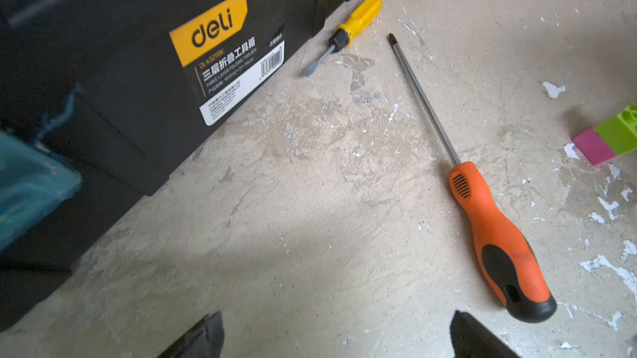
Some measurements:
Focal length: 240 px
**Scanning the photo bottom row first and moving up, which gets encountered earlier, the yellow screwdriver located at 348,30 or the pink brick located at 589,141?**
the pink brick

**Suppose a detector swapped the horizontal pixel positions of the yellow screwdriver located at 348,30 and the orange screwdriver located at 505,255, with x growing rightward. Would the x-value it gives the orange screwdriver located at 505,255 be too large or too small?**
too small

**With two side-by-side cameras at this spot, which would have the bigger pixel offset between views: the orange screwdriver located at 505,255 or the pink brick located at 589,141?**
the orange screwdriver

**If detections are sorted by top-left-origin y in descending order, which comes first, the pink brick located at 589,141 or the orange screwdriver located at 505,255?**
the orange screwdriver

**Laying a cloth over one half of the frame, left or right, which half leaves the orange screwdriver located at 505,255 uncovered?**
left

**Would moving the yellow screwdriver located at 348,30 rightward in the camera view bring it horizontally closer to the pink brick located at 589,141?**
yes

